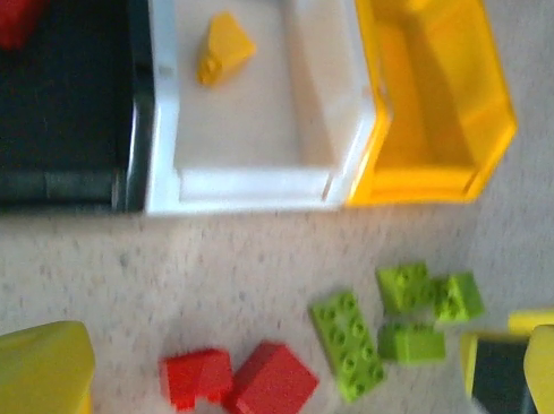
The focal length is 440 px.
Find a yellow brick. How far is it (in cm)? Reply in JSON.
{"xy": [223, 46], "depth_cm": 27.1}
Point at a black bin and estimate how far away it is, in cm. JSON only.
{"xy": [52, 129], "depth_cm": 24.5}
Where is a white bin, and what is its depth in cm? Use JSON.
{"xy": [246, 187], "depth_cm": 24.8}
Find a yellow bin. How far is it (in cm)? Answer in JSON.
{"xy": [426, 61], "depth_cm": 37.1}
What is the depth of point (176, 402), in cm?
21.1
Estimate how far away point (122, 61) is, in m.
0.228
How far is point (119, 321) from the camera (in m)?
0.237
